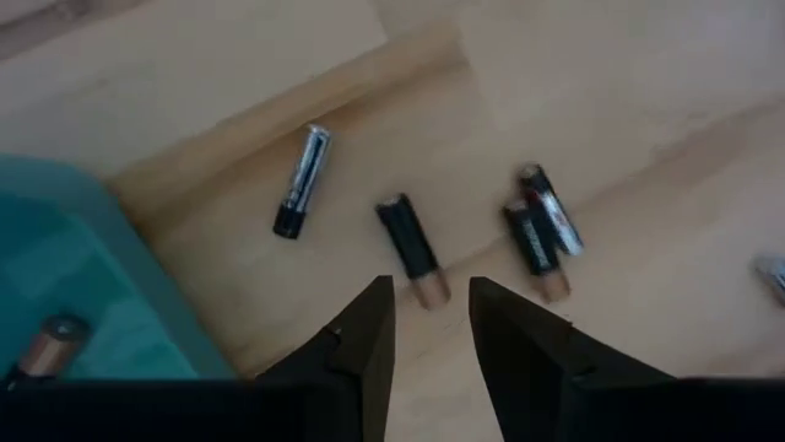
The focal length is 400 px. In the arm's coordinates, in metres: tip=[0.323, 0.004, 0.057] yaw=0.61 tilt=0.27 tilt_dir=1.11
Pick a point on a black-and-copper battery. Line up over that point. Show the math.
Black-and-copper battery: at (396, 214)
Going straight down, the gripper lands at: (391, 245)
Error right in the picture ≈ 0.002 m
Error up in the picture ≈ 0.013 m
Picture right, in the arm's axes = (cos(yaw), sin(yaw)) = (cos(0.61), sin(0.61)) = (0.820, 0.573)
Picture up, in the arm's axes = (-sin(yaw), cos(yaw)) = (-0.573, 0.820)
Move = error right × picture right + error up × picture up = 0.002 × (0.820, 0.573) + 0.013 × (-0.573, 0.820) = (-0.006, 0.012) m
Goal = tip + move = (0.323, 0.004) + (-0.006, 0.012) = (0.317, 0.016) m
Length of the move = √((-0.006)² + 0.012²) = 0.013 m
Lined up before the move (within 0.02 m)? 0.013 < 0.02, so yes
